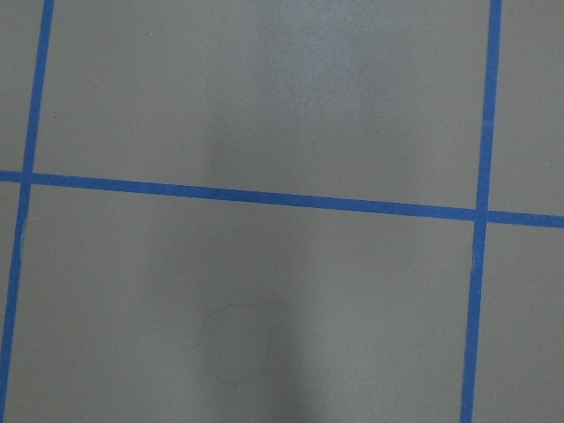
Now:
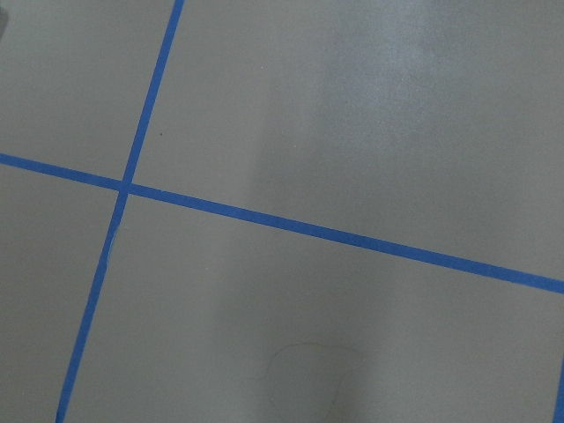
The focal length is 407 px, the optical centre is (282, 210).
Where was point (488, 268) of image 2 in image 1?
[396, 206]
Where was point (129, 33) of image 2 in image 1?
[4, 13]
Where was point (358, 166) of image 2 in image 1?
[262, 125]
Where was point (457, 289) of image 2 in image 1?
[370, 231]
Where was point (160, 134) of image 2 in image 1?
[55, 117]
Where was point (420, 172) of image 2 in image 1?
[322, 122]
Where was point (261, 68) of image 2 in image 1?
[150, 35]
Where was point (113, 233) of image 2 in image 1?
[21, 226]
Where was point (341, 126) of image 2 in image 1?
[240, 86]
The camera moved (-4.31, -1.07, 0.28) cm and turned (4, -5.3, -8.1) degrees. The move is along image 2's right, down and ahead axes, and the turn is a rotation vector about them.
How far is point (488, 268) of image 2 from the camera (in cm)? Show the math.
Match in image 1: (396, 206)
Lens distortion: small
Corrected for the turn = (396, 206) rotated by (-4, 5.3, 8.1) degrees = (435, 254)
Parallax in x = 435 - 488 = -53 px
Pixels from centre = 435 - 282 = 153 px
Depth = (focal length * move right - pixels from centre * move ahead) / parallax = (407 * (-4.31) - 153 * 0.28) / (-53) = (-1754.17 - 42.84) / (-53) = -1797.01 / (-53) = 33.9 cm
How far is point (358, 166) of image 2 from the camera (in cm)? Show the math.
Match in image 1: (262, 125)
Lens distortion: small
Corrected for the turn = (262, 125) rotated by (-4, 5.3, 8.1) degrees = (310, 155)
Parallax in x = 310 - 358 = -48 px
Pixels from centre = 310 - 282 = 28 px
Depth = (focal length * move right - pixels from centre * move ahead) / parallax = (407 * (-4.31) - 28 * 0.28) / (-48) = (-1754.17 - 7.84) / (-48) = -1762.01 / (-48) = 36.7 cm
